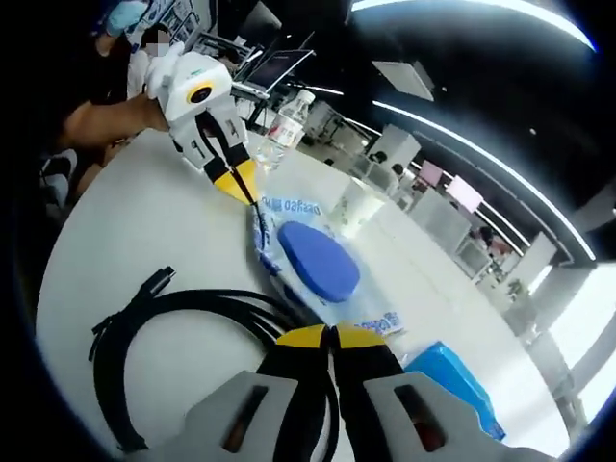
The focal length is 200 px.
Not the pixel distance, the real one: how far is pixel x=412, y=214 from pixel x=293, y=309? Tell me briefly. Roughly 142.7 centimeters.
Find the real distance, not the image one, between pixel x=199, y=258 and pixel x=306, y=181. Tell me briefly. About 36.2 centimeters apart.
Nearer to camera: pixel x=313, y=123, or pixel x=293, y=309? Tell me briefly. Closer: pixel x=293, y=309
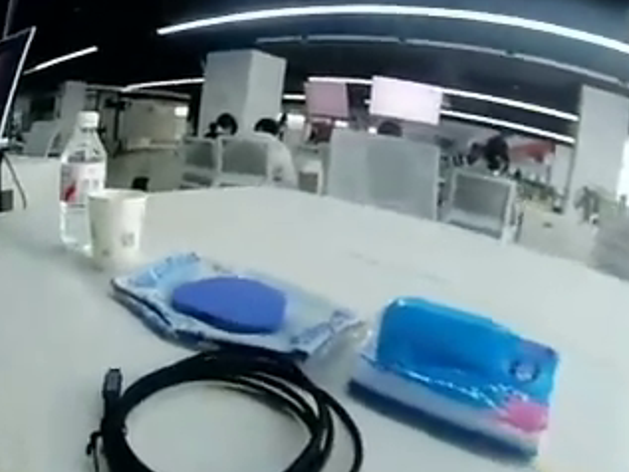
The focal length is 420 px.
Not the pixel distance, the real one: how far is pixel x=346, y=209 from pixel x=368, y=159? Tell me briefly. Roughly 62.6 centimeters.
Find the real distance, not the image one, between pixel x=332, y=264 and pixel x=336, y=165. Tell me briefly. About 115.8 centimeters apart.
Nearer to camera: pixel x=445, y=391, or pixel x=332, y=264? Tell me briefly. Closer: pixel x=445, y=391
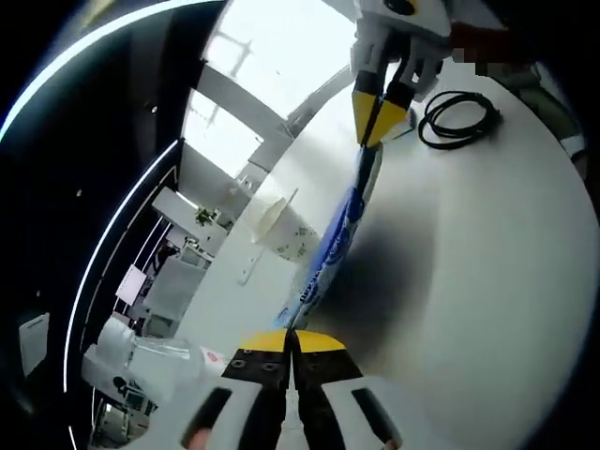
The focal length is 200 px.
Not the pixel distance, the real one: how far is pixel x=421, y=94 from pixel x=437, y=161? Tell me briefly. Roughly 11.2 centimeters.
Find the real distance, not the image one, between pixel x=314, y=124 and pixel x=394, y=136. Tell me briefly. About 93.6 centimeters apart.
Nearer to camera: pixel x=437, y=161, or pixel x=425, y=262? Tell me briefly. Closer: pixel x=425, y=262
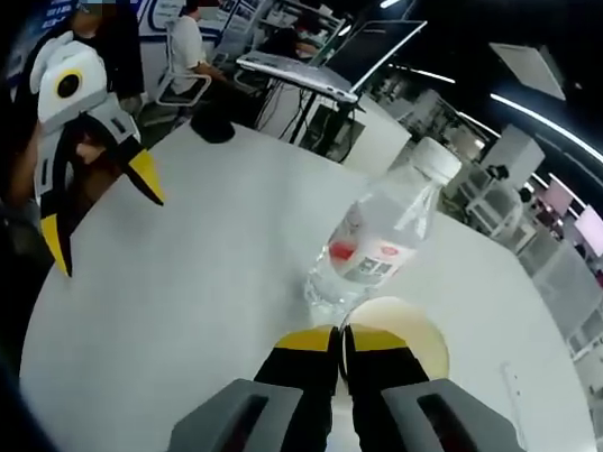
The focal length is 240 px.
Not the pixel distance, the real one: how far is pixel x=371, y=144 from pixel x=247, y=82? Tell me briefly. Roughly 128.4 centimeters.
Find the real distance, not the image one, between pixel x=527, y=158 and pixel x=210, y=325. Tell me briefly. About 532.9 centimeters apart.
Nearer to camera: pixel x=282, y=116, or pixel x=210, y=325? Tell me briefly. Closer: pixel x=210, y=325
